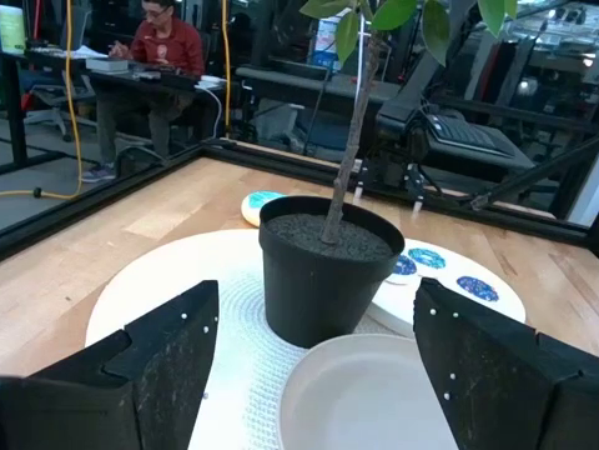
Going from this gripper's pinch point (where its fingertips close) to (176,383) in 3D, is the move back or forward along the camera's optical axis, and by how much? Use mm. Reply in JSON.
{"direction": "back", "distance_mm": 38}

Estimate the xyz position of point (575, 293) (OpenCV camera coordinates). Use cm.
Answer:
(36.4, 9.0, 54.4)

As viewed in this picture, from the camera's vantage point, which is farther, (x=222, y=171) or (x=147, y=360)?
(x=222, y=171)

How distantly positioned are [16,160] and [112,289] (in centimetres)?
275.2

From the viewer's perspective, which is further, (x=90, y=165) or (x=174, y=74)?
(x=90, y=165)

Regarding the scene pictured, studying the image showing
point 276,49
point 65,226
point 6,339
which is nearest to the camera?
point 6,339

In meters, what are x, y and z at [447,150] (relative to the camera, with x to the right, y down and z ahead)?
(0.315, -0.159, 0.878)

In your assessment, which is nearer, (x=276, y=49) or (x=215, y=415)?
(x=215, y=415)

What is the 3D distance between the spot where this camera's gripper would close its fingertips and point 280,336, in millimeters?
251

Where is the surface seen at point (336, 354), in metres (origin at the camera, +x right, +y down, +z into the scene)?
(0.029, 0.102, 0.320)

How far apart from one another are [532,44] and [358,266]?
3.726 metres

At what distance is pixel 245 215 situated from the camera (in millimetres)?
554

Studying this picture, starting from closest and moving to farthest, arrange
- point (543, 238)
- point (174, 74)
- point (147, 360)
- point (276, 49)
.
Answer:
point (147, 360)
point (543, 238)
point (276, 49)
point (174, 74)

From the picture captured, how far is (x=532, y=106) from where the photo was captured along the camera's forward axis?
132.49 inches

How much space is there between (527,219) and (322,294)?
0.596 meters

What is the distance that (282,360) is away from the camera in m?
0.324

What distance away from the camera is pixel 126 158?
2.116 ft

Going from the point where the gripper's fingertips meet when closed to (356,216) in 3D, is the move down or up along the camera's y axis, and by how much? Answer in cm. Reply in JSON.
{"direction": "up", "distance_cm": 2.8}

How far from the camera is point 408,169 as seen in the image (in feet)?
2.426

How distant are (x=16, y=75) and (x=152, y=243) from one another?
2589 mm

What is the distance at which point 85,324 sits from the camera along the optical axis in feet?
1.041

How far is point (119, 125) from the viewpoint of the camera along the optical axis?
7.739 ft

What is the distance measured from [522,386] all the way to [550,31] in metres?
3.961

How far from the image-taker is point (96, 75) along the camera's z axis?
1973 mm

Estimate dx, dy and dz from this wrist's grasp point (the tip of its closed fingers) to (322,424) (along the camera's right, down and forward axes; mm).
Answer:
(10, 114, 161)

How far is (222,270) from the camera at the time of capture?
42.4cm

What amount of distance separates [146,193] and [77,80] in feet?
7.843
